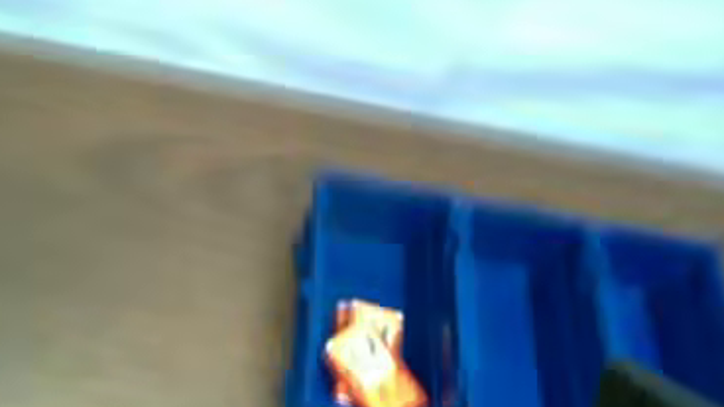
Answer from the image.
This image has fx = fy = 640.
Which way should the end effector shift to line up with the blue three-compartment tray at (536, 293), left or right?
Right.
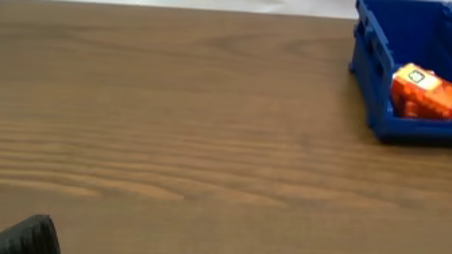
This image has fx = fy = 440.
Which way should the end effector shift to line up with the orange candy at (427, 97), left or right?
Right.
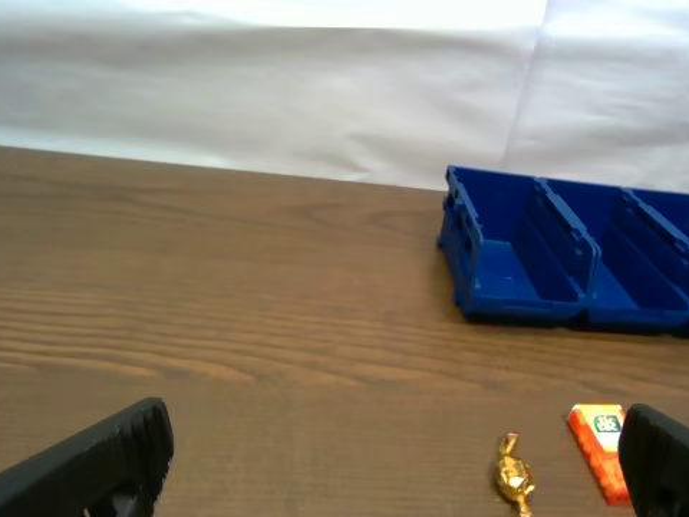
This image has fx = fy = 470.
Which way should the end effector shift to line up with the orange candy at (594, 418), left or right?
Right.
